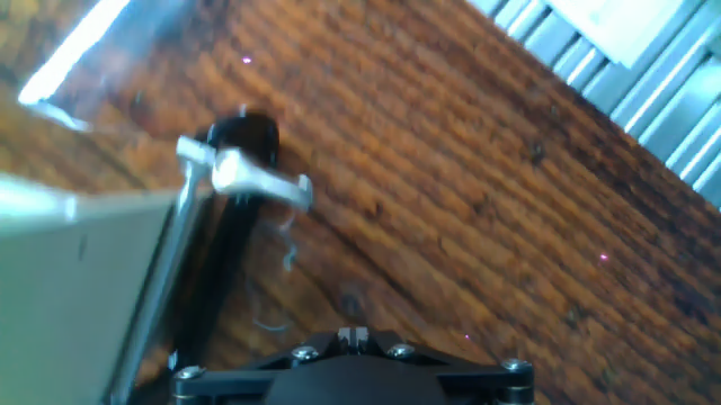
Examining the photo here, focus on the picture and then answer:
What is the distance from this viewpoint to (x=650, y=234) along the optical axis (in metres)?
0.530

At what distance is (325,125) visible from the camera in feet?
1.664

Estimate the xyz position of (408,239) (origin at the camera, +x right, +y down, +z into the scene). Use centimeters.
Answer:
(4.5, 4.2, 51.5)

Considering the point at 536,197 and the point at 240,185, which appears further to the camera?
the point at 536,197

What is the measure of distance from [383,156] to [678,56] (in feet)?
1.067

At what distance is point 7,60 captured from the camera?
0.487 meters

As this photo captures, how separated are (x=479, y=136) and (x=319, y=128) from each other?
162mm

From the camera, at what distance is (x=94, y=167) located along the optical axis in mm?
494

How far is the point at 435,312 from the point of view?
0.518 metres

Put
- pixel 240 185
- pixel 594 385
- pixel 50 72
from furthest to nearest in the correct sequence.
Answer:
pixel 594 385
pixel 50 72
pixel 240 185

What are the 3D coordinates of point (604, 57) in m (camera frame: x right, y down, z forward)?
(0.247, -0.143, 0.525)

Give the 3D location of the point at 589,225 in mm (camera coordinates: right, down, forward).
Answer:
(232, 29, 526)

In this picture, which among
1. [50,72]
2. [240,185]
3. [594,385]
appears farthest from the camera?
[594,385]

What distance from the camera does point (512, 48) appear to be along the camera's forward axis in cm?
51.8

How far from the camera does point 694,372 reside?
1.756 feet

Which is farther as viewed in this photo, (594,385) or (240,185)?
(594,385)

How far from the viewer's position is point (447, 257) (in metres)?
0.518

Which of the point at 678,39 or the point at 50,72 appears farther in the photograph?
the point at 678,39

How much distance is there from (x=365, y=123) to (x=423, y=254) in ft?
0.477

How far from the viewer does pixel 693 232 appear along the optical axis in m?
0.533

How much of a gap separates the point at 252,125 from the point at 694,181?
45.3 centimetres

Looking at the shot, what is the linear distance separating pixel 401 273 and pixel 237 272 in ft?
0.539

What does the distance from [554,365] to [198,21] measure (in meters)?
0.497
